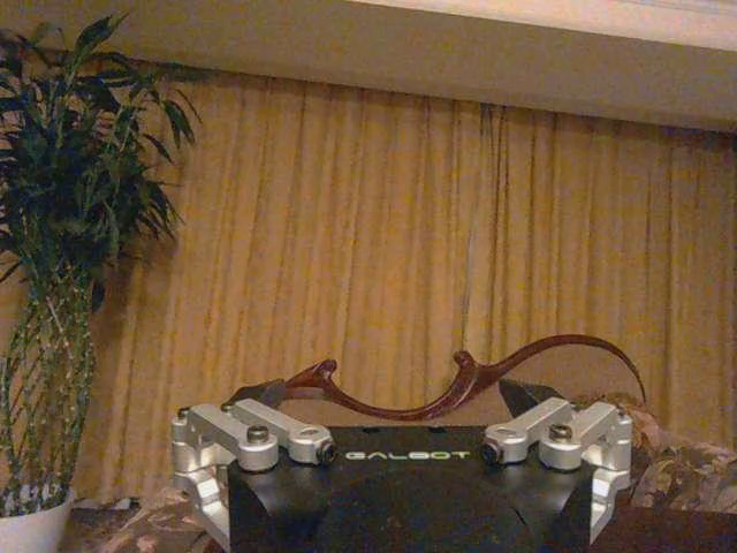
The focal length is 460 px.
How far off is the spot at pixel (274,372) from whoever took this picture? Answer in a sentence.
The spot at pixel (274,372) lies at roughly 2.30 metres from the camera.
Compare the spot at pixel (161,245) with the spot at pixel (650,453): which one is closer to the camera? Answer in a sentence.
Measured from the camera, the closer of the spot at pixel (161,245) and the spot at pixel (650,453) is the spot at pixel (650,453).
How far off is the spot at pixel (478,324) from the spot at pixel (161,245)? Answer in a sentence.
A string stretched from the spot at pixel (161,245) to the spot at pixel (478,324) would measure 1.69 metres.
what is distance of the spot at pixel (491,386) to the camera
Answer in a sentence.
By my estimate, the spot at pixel (491,386) is 1.87 metres from the camera.
